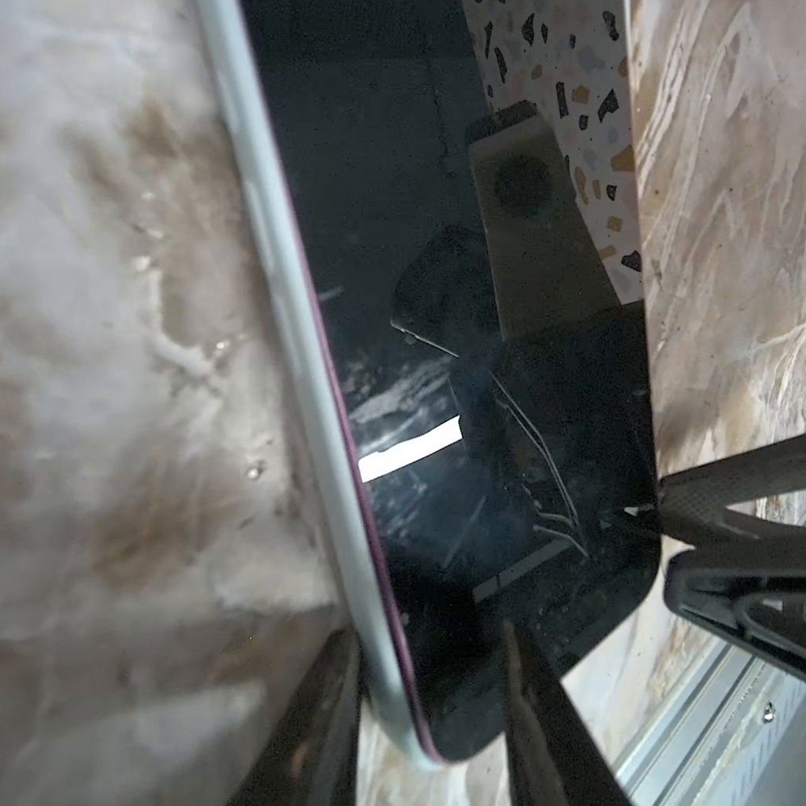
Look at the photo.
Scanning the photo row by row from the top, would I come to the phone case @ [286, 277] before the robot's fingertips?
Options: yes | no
yes
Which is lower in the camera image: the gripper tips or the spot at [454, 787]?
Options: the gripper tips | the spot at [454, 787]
the spot at [454, 787]
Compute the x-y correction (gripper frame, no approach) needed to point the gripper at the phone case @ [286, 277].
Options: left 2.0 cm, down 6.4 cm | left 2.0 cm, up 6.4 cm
left 2.0 cm, up 6.4 cm
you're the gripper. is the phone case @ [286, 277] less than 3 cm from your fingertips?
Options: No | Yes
No
